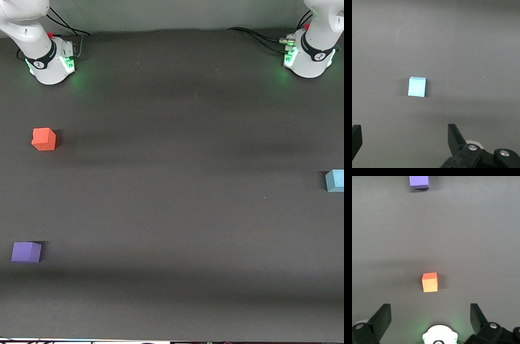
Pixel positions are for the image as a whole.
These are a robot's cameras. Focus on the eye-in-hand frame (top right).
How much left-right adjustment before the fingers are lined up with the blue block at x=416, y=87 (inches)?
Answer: 0.7 in right
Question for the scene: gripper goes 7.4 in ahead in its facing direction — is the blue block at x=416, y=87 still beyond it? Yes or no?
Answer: yes
